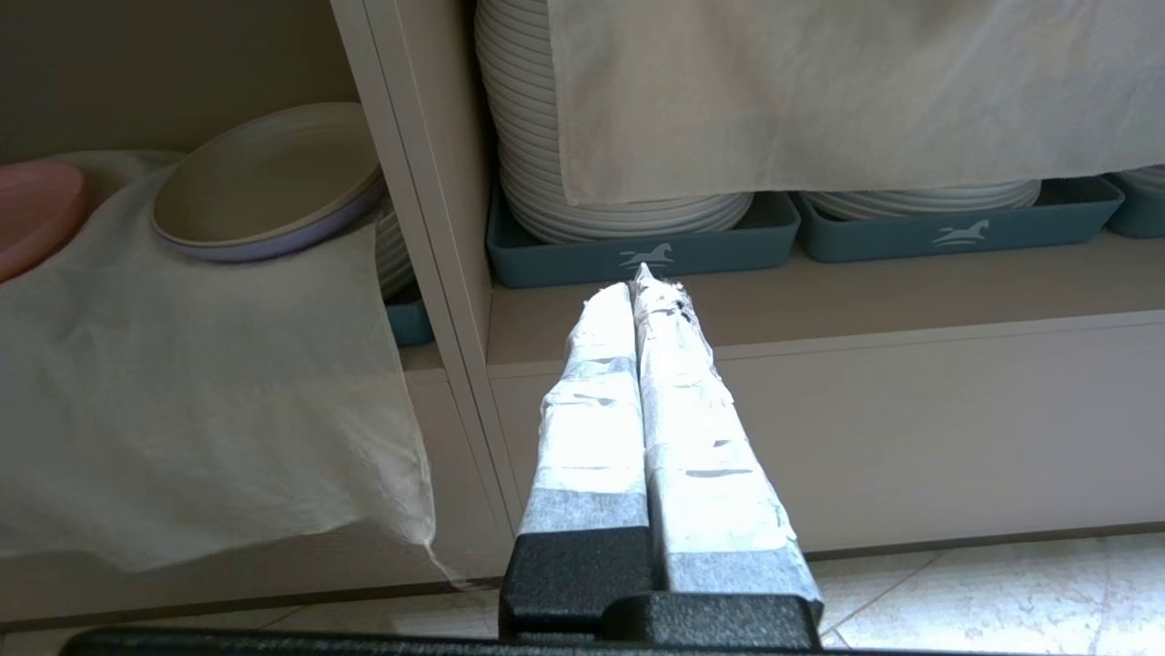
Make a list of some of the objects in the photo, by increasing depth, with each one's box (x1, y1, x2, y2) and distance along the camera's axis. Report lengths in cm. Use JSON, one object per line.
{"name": "beige cloth", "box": [549, 0, 1165, 203], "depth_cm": 38.5}
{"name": "white plate stack", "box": [476, 0, 752, 242], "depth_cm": 39.0}
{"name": "purple plate", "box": [155, 178, 386, 262], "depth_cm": 40.9}
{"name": "teal tray", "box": [386, 283, 434, 347], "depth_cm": 41.9}
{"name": "beige cloth", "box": [0, 170, 435, 570], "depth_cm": 42.3}
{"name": "white plate stack", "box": [373, 194, 414, 301], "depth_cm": 42.9}
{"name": "white plate stack", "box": [802, 180, 1041, 220], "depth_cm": 45.9}
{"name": "teal tray", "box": [487, 186, 801, 288], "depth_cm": 46.1}
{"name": "teal tray", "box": [795, 177, 1125, 262], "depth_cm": 46.5}
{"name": "beige plate", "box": [152, 103, 380, 247], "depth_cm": 48.6}
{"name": "pink plate", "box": [0, 161, 89, 282], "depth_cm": 49.7}

